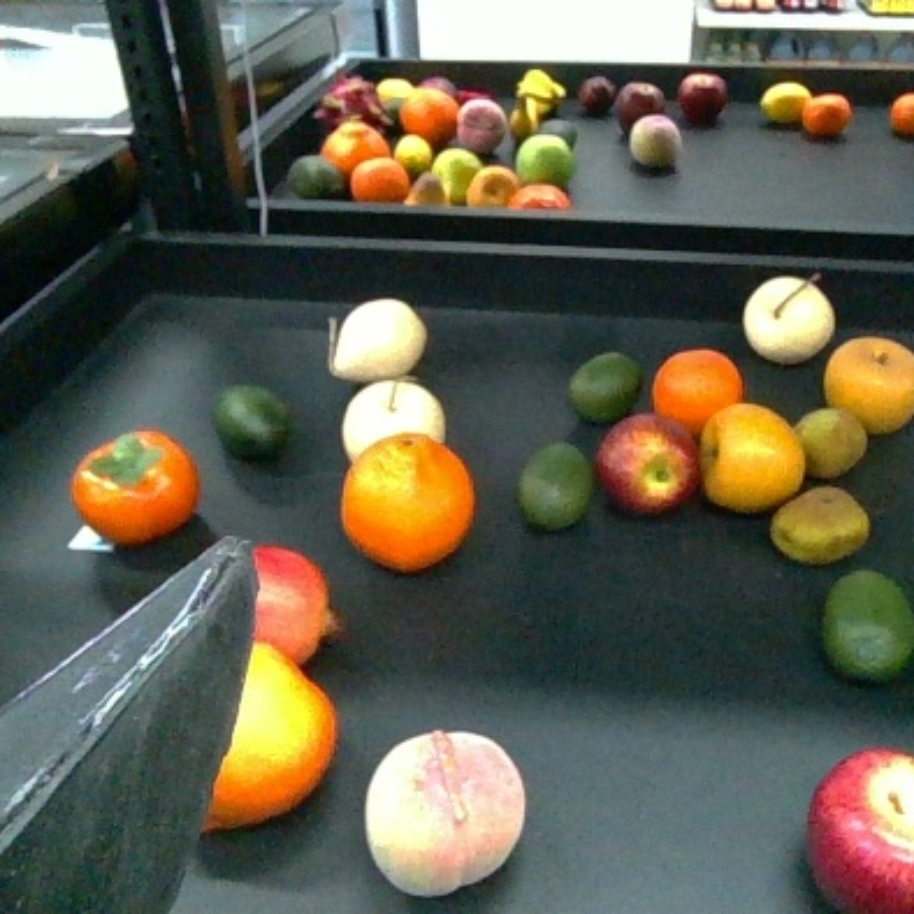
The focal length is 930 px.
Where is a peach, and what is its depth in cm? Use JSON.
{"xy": [444, 803], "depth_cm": 48.1}
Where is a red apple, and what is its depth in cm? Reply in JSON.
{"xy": [891, 833], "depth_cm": 46.4}
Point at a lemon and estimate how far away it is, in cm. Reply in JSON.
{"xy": [785, 100], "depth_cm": 196.5}
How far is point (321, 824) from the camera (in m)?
0.53
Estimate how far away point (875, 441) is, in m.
0.88
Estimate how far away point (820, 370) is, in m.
1.01
